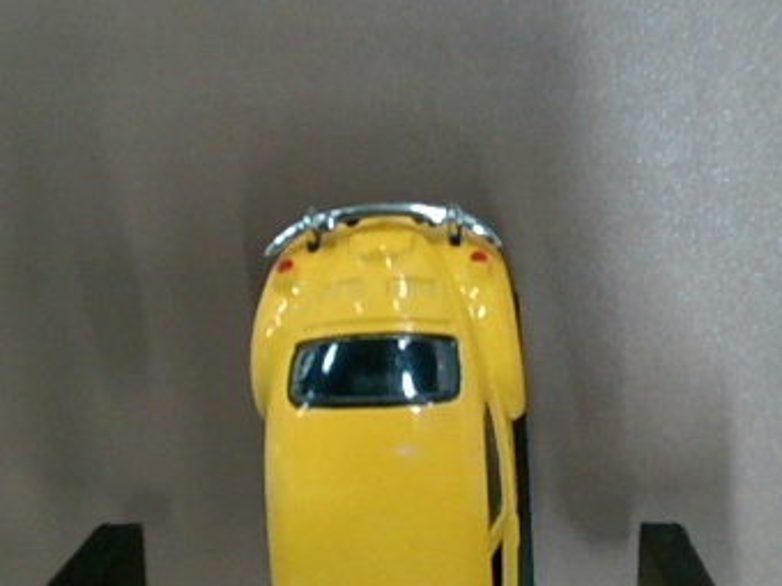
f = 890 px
The gripper tips — how far from the car at (x=392, y=522)?
Answer: About 0.040 meters
